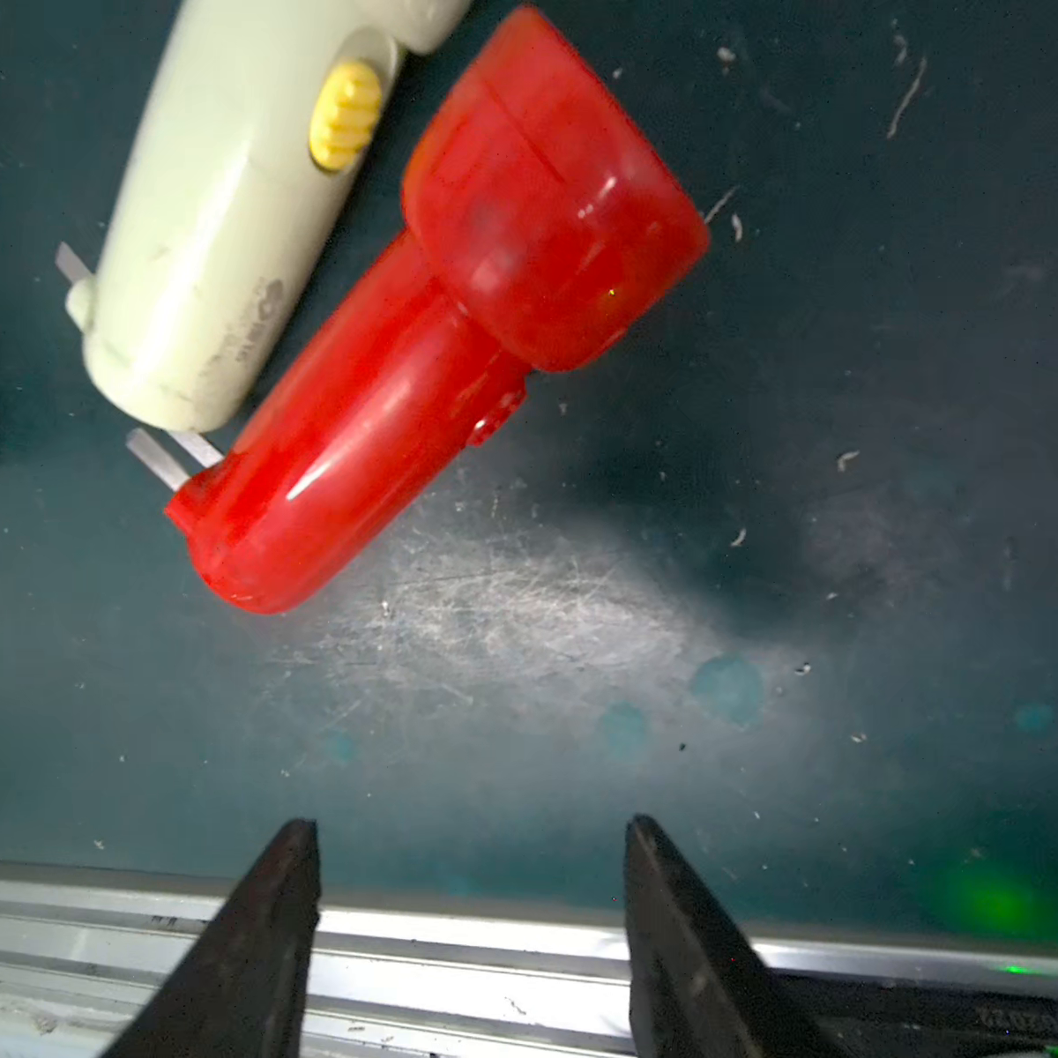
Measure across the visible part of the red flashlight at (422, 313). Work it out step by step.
Physical size ≈ 11.5 cm
Edges: (188, 541), (626, 116)
Apparent size = sqrt((626 - 188)^2 + (541 - 116)^2) = 610 px
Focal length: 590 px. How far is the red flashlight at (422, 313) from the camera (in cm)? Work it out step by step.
Depth = focal length * physical size / apparent size = 590 * 11.5 / 610 = 11.1 cm
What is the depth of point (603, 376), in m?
0.13
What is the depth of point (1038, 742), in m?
0.13
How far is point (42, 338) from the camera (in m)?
0.18
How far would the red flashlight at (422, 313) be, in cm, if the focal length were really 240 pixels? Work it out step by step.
Depth = focal length * physical size / apparent size = 240 * 11.5 / 610 = 4.5 cm
